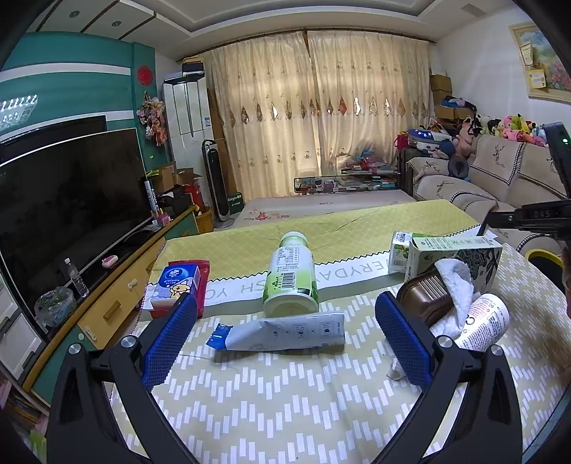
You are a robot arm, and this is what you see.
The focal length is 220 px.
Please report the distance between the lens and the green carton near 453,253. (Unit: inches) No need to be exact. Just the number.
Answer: 6
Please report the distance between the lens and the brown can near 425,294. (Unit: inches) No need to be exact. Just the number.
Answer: 5
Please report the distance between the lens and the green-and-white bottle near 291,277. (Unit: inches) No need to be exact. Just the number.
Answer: 8
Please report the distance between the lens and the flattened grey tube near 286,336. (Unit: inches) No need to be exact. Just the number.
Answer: 7
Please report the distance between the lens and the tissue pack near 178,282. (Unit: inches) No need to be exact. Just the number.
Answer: 10
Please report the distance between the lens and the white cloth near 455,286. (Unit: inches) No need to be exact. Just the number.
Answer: 5
